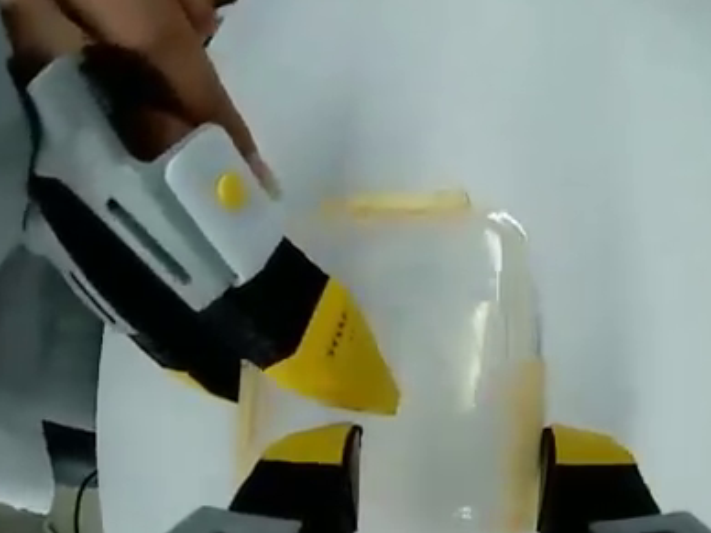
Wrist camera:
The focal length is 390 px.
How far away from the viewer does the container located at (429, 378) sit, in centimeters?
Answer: 19.3 cm.
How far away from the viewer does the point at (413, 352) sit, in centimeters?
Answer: 20.1 cm.
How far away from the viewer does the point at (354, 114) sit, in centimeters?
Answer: 26.8 cm.
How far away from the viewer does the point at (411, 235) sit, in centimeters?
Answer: 22.1 cm.
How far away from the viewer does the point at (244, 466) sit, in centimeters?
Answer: 22.2 cm.
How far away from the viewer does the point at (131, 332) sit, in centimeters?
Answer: 12.5 cm.
